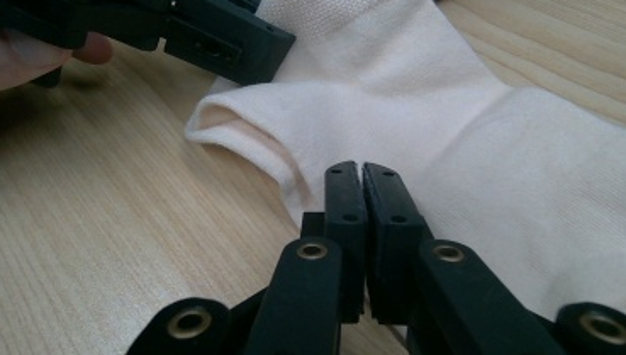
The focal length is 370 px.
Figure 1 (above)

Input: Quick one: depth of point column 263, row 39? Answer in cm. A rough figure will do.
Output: Maybe 12 cm.
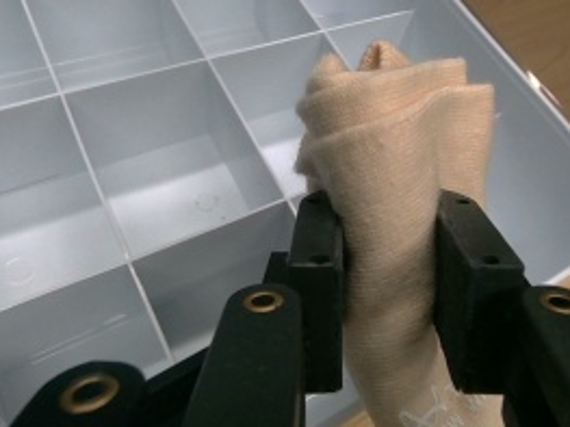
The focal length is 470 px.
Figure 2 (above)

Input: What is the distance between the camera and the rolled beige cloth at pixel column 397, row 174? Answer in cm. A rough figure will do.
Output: I'd say 8 cm.
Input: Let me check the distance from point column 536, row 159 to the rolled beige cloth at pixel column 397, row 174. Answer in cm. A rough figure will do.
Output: Around 16 cm.
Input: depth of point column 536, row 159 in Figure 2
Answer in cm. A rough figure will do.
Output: Depth: 21 cm.
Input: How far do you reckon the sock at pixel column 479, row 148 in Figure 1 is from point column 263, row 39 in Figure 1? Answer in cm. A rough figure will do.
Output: 8 cm or so.
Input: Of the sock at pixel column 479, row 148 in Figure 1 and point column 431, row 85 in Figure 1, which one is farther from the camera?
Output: Point column 431, row 85 in Figure 1, I'd say.
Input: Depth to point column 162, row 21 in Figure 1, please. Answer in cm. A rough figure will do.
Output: The depth is 12 cm.
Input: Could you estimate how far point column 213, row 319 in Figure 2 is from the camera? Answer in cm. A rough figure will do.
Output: 21 cm.
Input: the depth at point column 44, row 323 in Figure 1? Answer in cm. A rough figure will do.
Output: Point column 44, row 323 in Figure 1 sits about 11 cm away.
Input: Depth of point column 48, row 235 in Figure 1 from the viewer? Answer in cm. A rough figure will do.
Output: Roughly 13 cm.
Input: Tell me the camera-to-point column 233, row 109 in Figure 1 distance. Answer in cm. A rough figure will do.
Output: Point column 233, row 109 in Figure 1 sits about 10 cm away.
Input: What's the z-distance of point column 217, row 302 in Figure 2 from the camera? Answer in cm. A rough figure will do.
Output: 22 cm or so.
